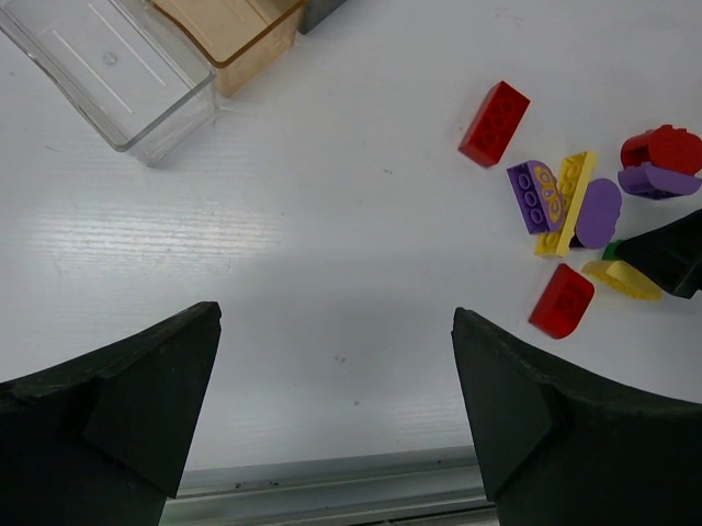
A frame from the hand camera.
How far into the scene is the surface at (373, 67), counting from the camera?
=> 14.0 inches
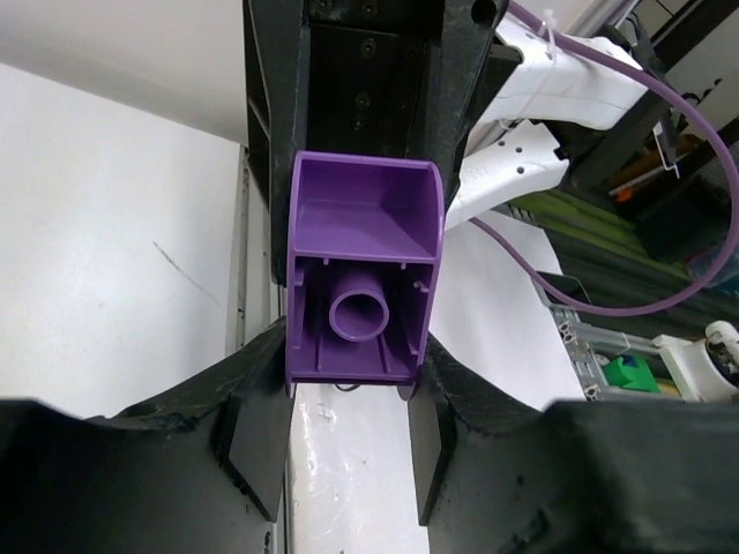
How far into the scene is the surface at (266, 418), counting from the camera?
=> 2.8 inches
